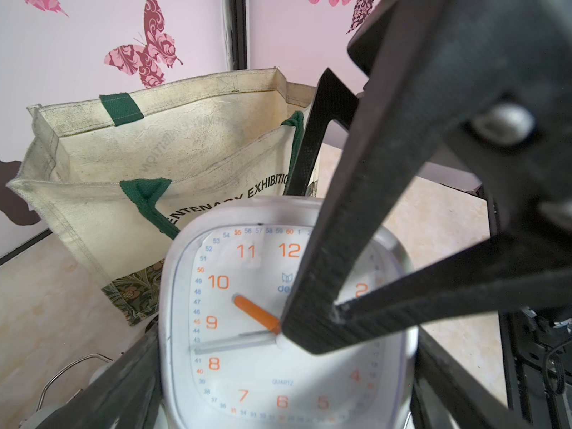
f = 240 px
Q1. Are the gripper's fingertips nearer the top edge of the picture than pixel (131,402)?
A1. Yes.

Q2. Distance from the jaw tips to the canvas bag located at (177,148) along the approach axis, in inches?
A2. Looks like 11.8 in.

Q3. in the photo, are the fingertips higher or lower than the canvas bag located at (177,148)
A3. In the photo, the fingertips appear lower than the canvas bag located at (177,148).

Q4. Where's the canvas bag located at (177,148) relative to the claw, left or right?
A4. Left, I think.

